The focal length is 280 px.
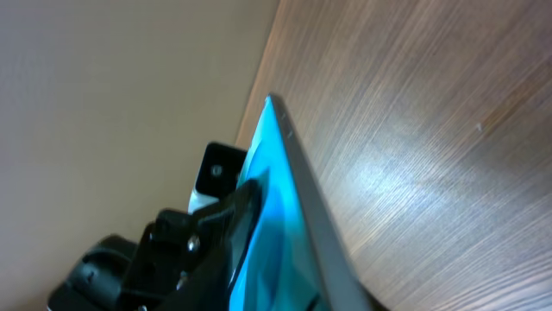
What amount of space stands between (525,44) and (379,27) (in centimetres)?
16.1

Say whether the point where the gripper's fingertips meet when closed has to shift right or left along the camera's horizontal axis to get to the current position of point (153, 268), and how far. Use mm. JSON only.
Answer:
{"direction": "left", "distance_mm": 69}

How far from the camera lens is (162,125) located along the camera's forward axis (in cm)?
54.6

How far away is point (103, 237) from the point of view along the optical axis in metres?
0.664

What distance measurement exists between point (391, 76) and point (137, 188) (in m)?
0.555

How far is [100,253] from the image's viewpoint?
21.2 centimetres

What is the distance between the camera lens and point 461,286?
36.5 cm

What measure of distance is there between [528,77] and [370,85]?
17.3 centimetres

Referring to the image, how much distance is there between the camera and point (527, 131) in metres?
0.285

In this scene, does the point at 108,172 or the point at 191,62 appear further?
the point at 108,172

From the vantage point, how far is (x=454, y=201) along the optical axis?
0.351 meters

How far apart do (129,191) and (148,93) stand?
249mm

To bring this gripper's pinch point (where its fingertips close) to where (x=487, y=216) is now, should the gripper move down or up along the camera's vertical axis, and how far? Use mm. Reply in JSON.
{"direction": "down", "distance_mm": 38}

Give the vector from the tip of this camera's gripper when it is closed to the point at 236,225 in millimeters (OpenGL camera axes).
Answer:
(-15, 6, -19)

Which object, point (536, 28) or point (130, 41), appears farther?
point (130, 41)

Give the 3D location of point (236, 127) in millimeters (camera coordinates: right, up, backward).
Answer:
(-89, 66, -682)

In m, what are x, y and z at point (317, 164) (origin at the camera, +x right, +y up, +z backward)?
(0.082, -0.018, -0.516)

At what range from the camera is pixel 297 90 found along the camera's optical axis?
51.7 cm

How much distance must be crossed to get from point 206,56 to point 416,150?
37.5cm

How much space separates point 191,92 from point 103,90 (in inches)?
5.95

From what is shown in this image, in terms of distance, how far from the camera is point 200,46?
1.566 ft

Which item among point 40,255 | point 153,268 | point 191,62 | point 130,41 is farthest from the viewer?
point 40,255

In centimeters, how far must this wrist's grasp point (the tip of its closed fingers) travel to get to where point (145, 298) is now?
9.7

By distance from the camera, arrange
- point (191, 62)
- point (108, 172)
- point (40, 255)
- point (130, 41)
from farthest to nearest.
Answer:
point (40, 255), point (108, 172), point (191, 62), point (130, 41)

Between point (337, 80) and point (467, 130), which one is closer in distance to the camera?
point (467, 130)

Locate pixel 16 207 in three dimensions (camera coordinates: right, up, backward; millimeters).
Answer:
(-441, -91, -477)

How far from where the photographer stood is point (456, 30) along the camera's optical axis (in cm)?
31.3
